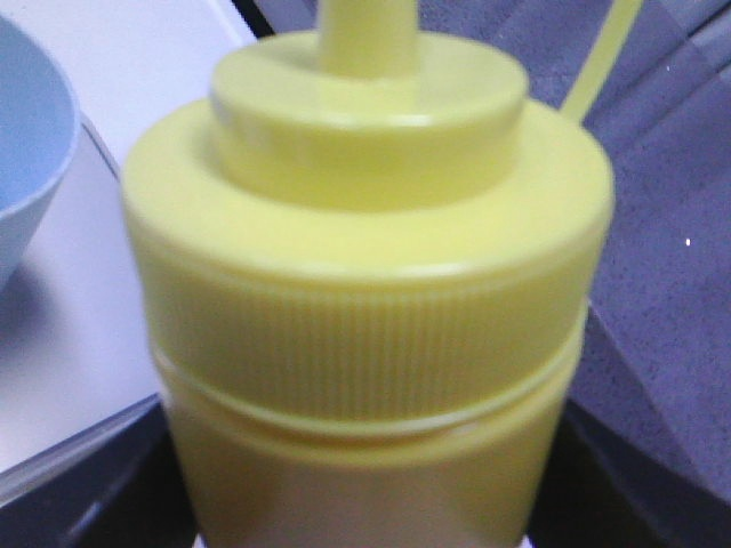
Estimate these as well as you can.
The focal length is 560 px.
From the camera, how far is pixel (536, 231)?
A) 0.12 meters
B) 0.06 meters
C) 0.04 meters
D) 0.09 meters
B)

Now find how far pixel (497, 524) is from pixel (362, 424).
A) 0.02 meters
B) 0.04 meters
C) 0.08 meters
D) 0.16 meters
A)

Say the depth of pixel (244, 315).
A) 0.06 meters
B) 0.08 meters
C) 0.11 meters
A)

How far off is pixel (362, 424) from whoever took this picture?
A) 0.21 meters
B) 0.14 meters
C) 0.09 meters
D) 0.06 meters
D)

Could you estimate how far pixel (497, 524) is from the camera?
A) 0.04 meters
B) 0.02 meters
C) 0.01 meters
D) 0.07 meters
D)

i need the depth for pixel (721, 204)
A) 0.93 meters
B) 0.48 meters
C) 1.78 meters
B)

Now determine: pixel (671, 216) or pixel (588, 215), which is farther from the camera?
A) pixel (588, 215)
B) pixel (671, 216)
B)

